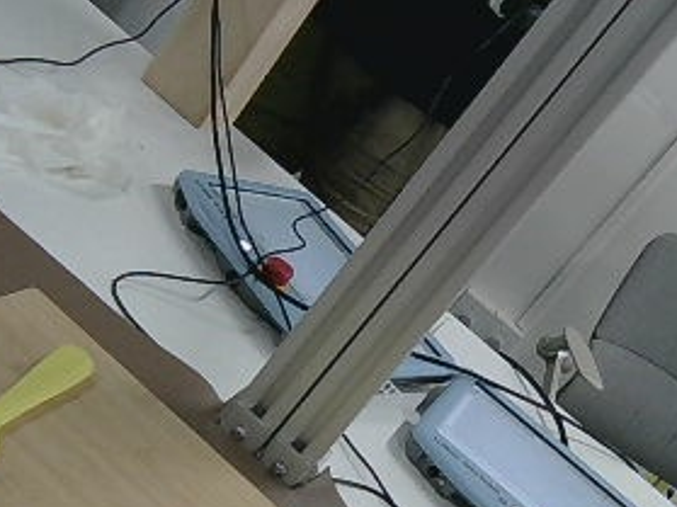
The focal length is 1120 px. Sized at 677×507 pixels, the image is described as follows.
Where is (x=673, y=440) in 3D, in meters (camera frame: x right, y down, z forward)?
(0.640, 0.357, 2.090)

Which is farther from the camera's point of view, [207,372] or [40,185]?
[40,185]

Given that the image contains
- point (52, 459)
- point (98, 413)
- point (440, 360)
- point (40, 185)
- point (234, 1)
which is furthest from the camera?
point (234, 1)

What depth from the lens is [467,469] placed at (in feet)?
3.327

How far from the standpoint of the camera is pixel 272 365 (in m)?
0.670

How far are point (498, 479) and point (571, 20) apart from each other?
1.873 feet

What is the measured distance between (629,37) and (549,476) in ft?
2.107

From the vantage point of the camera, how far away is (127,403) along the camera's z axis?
63.0 cm

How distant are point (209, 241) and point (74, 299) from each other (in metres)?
0.393

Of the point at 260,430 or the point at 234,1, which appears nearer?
the point at 260,430

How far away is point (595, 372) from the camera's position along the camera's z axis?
1.912 m

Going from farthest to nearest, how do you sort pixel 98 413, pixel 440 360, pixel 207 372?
pixel 440 360, pixel 207 372, pixel 98 413

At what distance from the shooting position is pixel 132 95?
1.312 meters

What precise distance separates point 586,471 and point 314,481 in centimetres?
54.7

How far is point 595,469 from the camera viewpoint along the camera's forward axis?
1.233 metres

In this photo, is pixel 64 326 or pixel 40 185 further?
pixel 40 185

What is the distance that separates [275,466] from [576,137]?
0.266m

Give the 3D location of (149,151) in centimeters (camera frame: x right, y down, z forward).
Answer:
(-19.9, -10.7, 121.9)

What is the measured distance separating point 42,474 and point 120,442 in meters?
0.059

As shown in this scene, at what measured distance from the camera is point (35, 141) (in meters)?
1.042

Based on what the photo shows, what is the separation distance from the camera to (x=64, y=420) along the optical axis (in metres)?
0.588

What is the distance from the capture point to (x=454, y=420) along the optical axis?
1.083 meters

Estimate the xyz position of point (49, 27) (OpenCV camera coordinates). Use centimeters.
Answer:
(-32.7, -25.6, 132.4)
